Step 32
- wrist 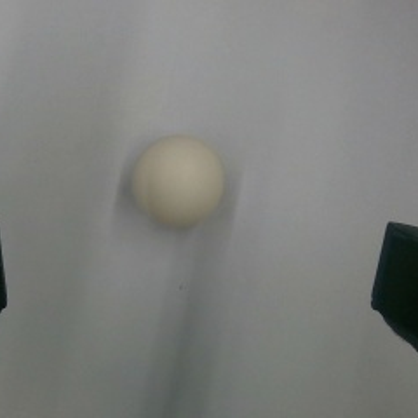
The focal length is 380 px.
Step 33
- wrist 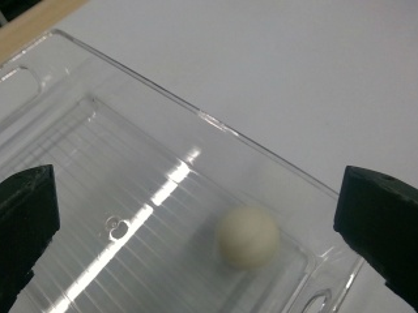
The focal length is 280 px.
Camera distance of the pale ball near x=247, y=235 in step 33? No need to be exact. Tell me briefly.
The pale ball near x=247, y=235 in step 33 has a depth from the camera of 16 cm.
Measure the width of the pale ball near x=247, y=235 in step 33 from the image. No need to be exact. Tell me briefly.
The real width of the pale ball near x=247, y=235 in step 33 is roughly 4 cm.
